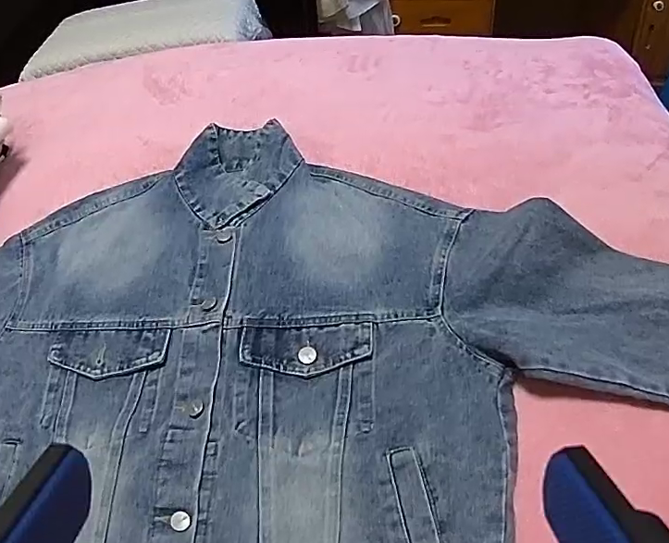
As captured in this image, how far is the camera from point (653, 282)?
1.729 feet

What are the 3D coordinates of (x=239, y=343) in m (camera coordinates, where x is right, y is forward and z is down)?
(-0.088, 0.516, 0.067)

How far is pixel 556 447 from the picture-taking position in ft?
1.399

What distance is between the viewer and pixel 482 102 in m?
0.761

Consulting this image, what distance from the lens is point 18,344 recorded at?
0.521 metres

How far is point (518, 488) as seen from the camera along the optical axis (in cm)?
40.6

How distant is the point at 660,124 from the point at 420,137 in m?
0.390

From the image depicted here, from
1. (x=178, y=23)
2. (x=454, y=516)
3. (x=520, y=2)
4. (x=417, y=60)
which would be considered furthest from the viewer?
(x=520, y=2)

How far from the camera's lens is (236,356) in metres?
0.507

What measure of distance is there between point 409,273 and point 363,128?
0.841 feet

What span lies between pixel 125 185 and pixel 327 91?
316mm

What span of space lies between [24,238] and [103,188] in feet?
0.400

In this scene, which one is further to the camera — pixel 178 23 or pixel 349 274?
pixel 178 23

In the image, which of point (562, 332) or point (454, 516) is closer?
point (454, 516)

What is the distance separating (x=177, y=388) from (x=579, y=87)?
72.3 cm

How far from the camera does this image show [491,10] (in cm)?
142.8

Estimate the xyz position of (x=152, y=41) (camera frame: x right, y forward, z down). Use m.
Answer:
(-0.402, 1.141, -0.516)

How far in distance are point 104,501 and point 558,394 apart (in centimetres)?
40.1

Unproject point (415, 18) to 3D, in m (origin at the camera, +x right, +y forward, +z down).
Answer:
(0.229, 1.448, -0.700)

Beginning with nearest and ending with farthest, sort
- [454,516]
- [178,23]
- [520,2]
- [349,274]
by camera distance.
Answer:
[454,516], [349,274], [178,23], [520,2]

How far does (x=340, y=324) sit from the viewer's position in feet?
1.708

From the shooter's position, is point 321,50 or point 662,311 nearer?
point 662,311

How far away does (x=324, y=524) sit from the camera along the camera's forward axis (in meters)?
0.402
